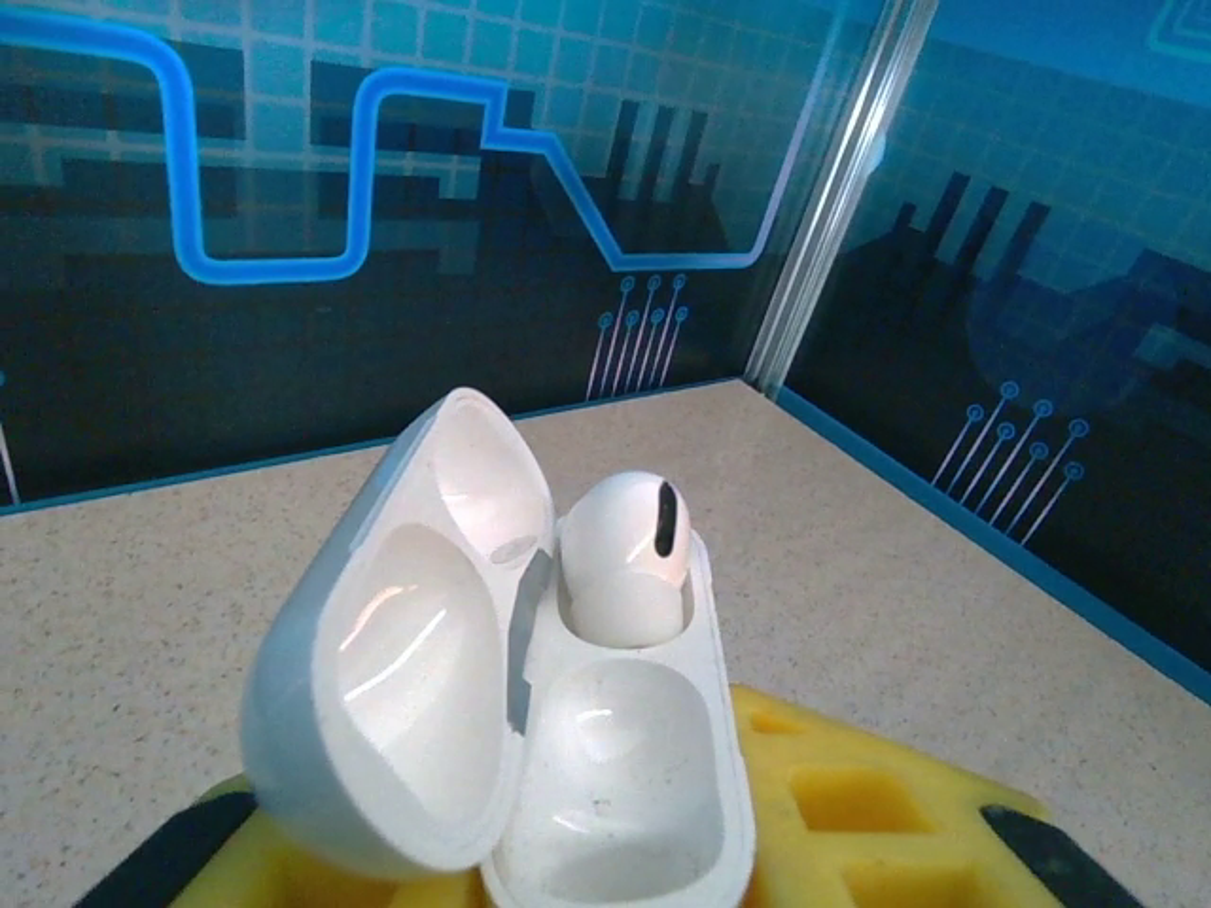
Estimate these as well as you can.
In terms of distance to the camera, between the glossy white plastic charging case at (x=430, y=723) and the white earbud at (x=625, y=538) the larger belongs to the white earbud.
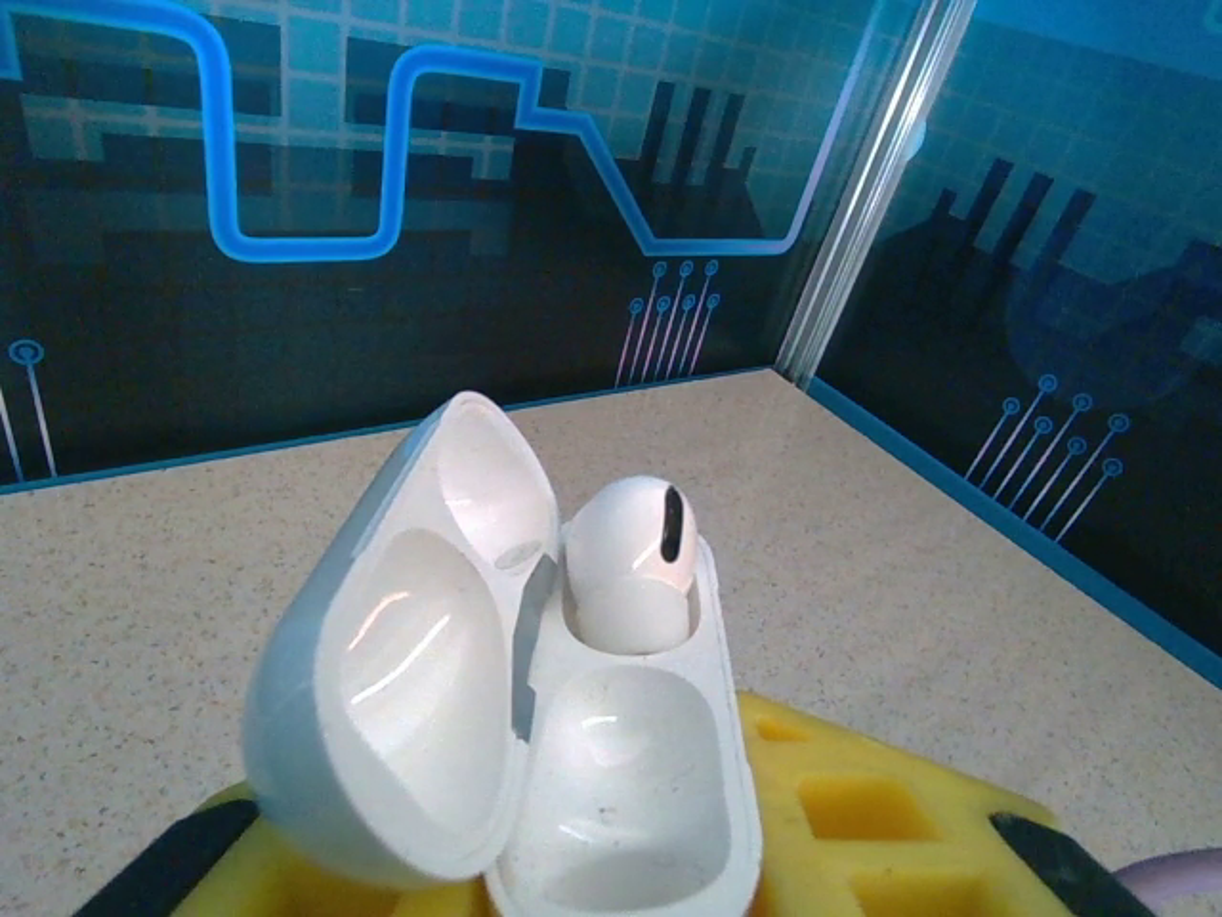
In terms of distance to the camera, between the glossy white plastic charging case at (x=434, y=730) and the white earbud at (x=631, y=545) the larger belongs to the white earbud.
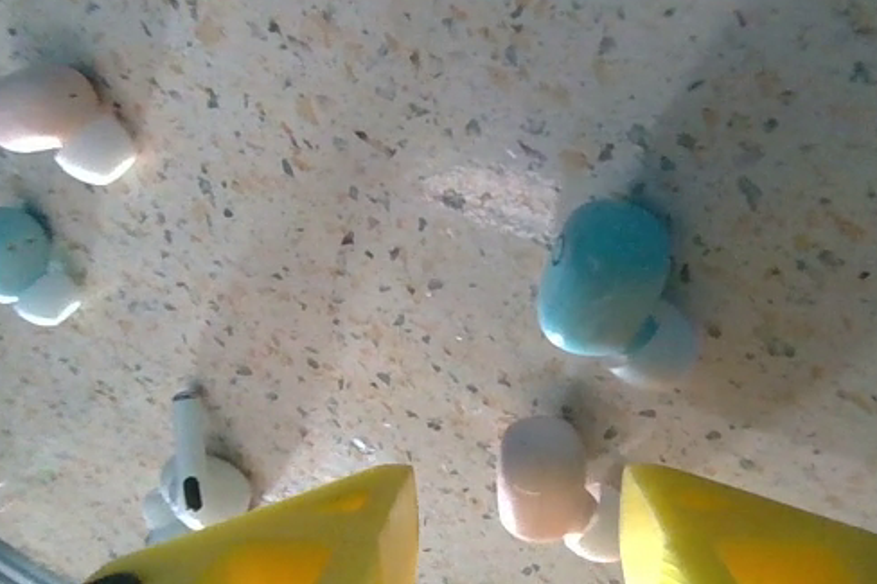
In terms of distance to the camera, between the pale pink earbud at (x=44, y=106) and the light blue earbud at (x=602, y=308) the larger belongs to the pale pink earbud.
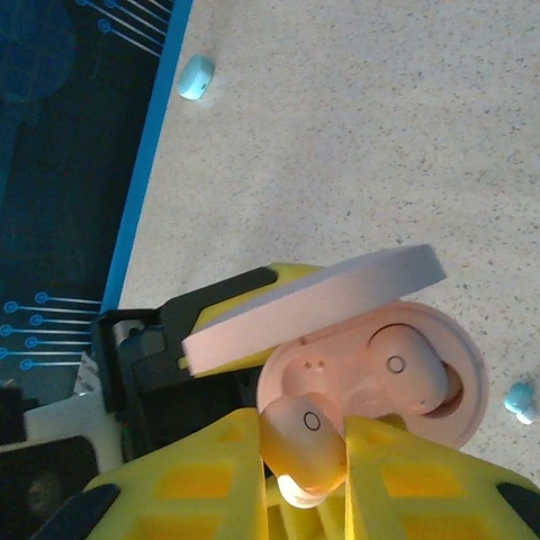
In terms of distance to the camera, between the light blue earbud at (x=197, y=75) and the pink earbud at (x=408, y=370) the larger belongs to the light blue earbud.
